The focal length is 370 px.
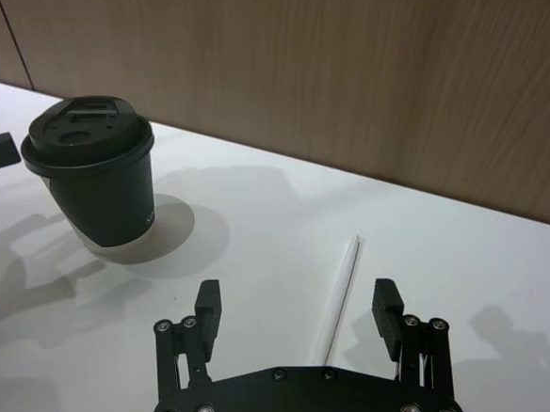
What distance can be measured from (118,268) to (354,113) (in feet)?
0.872

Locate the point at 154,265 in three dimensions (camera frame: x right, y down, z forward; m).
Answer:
(-0.098, 0.049, 0.301)

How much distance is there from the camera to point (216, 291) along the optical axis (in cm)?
16.4

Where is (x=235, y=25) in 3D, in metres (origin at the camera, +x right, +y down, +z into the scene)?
(-0.039, -0.182, 0.376)

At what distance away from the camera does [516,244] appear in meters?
0.336

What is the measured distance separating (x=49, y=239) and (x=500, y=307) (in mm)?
376

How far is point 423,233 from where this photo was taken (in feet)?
1.121

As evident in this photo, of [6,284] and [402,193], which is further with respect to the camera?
[402,193]

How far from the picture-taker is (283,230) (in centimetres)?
33.8

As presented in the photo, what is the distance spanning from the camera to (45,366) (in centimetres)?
23.2

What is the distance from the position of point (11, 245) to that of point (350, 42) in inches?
13.66

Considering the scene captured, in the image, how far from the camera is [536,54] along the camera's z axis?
0.287m

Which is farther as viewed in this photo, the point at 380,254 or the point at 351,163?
the point at 351,163

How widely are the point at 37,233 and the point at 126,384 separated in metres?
0.176

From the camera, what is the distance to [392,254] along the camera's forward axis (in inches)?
12.61

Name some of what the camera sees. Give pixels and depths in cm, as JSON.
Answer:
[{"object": "straw", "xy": [347, 282], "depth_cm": 29.4}]

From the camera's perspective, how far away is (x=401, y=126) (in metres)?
0.366

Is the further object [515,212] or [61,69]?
[61,69]
